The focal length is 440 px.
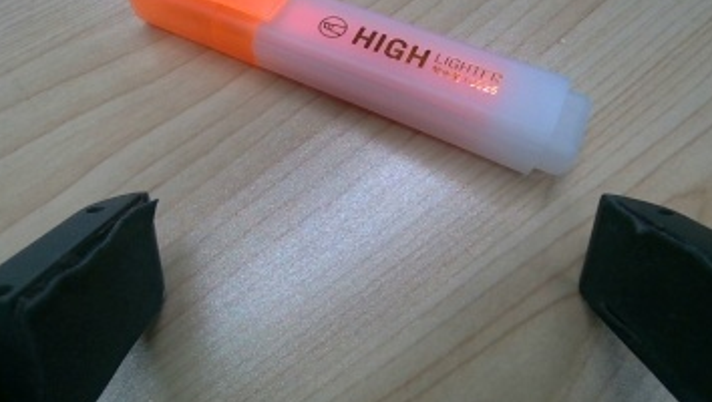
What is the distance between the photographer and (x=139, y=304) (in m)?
0.07

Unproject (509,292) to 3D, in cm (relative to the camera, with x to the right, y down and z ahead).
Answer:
(3.4, 2.0, 9.6)

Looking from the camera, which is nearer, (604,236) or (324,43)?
(604,236)

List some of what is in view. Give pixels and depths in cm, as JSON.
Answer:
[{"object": "orange-capped highlighter", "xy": [361, 67], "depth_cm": 10.5}]

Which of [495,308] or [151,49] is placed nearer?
[495,308]

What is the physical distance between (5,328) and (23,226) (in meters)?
0.06

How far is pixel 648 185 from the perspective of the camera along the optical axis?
10.9 cm

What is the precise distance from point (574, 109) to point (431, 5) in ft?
0.18

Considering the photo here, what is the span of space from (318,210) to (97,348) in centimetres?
5.3

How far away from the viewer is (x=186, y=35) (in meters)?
0.12

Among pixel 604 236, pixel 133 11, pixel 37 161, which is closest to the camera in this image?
pixel 604 236

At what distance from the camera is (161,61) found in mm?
119

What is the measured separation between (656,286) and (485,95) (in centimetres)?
5.1

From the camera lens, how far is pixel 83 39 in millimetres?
122

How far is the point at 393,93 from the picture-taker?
10.4 centimetres

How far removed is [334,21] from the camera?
109mm

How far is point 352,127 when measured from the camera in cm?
11.3

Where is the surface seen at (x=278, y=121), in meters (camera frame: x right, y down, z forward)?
(-0.020, -0.020, 0.113)
